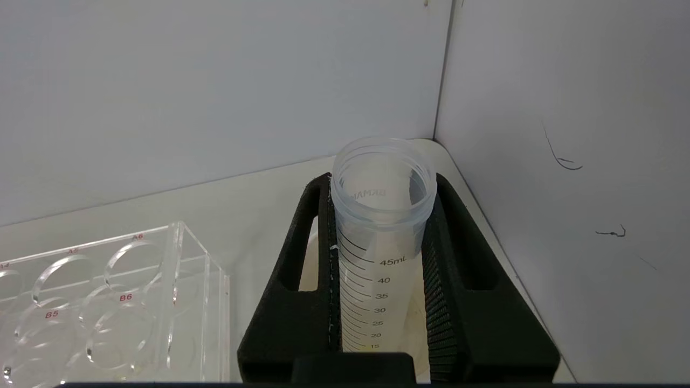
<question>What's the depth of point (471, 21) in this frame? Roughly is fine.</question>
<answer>approximately 0.22 m</answer>
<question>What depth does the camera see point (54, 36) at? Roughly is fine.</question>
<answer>approximately 0.20 m</answer>
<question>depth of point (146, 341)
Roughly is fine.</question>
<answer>approximately 0.18 m</answer>
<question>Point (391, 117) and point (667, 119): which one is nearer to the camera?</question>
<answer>point (667, 119)</answer>
